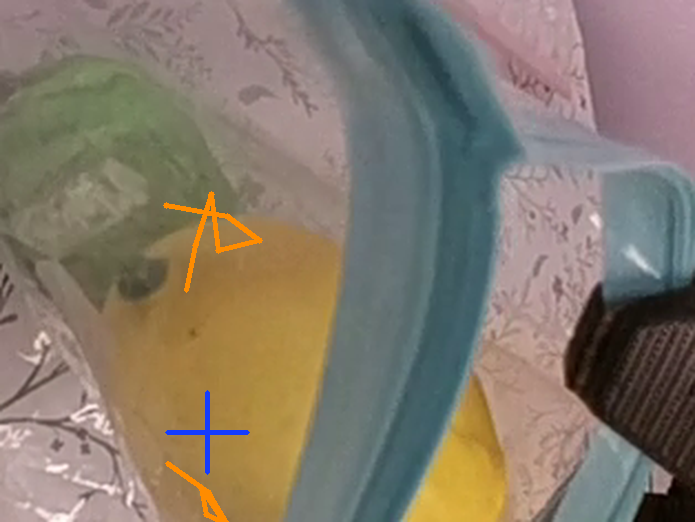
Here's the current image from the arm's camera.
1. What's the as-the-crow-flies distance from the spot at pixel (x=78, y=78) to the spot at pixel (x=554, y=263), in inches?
15.3 inches
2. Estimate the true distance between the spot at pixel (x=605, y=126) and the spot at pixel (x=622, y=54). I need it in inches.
2.8 inches
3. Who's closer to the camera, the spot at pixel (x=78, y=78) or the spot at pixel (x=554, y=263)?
the spot at pixel (x=78, y=78)
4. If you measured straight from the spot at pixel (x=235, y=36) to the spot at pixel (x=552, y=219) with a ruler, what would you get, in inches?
12.6 inches
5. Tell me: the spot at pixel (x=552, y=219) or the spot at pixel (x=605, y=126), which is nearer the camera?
the spot at pixel (x=552, y=219)
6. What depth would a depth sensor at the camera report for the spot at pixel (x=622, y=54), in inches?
26.2 inches
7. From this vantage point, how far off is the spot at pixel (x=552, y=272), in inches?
20.5 inches
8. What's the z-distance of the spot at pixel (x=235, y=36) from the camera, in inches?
10.7 inches
